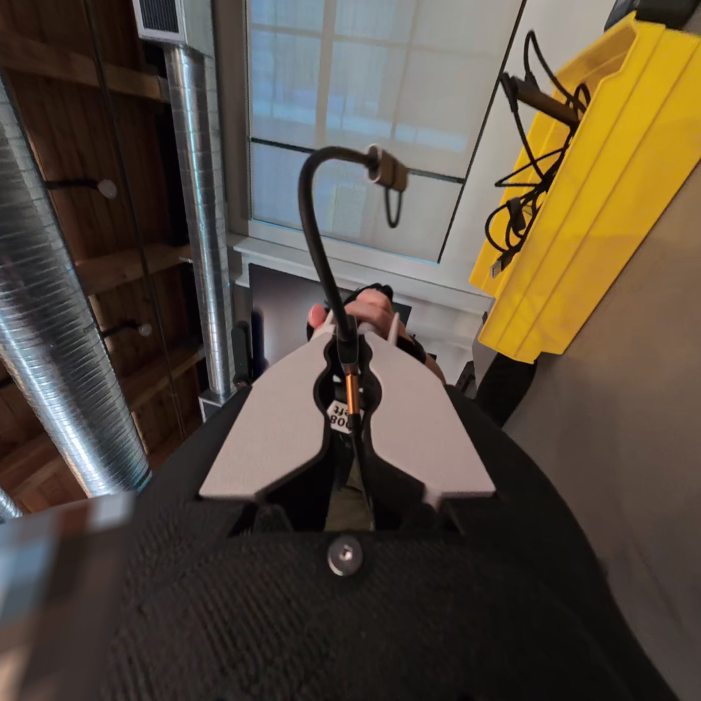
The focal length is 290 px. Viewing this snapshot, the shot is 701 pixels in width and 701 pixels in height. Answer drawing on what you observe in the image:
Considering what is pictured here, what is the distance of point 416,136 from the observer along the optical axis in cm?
244.0

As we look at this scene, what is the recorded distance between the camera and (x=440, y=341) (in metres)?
3.03

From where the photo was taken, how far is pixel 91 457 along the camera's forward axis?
2.08 metres

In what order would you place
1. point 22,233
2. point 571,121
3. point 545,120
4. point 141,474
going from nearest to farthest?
1. point 571,121
2. point 545,120
3. point 22,233
4. point 141,474

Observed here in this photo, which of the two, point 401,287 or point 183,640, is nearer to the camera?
point 183,640

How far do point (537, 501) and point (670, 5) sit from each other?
533 millimetres

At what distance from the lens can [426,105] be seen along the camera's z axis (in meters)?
2.33

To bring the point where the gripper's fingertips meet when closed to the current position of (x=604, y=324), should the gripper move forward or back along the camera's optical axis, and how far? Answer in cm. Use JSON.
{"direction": "forward", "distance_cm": 15.6}

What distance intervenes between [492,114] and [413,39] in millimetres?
797

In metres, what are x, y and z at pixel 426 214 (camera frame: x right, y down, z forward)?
(0.702, -1.248, 2.699)

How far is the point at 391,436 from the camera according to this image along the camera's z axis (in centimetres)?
7.7

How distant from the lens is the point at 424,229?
276.6cm

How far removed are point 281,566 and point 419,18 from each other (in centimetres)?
320.8

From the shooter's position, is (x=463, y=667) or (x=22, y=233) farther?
(x=22, y=233)

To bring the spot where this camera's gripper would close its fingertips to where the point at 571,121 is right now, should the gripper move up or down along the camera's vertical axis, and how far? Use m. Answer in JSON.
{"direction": "up", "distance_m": 0.239}

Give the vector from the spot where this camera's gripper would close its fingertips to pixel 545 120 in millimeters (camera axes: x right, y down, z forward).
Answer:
(261, -299, 246)

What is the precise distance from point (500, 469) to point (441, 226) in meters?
3.00

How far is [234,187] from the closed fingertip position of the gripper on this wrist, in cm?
347.2

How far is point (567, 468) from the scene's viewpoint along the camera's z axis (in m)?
0.29

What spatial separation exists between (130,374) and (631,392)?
12.474ft

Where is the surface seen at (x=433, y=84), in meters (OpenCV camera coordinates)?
(0.633, -2.037, 2.253)

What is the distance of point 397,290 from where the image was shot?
9.422 ft

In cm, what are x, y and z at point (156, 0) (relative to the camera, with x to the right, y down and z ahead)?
(-112.4, -202.4, 170.1)

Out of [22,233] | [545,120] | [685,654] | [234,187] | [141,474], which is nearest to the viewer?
[685,654]

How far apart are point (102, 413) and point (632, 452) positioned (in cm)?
266.2

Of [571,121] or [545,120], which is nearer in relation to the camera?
[571,121]

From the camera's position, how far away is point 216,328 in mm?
3050
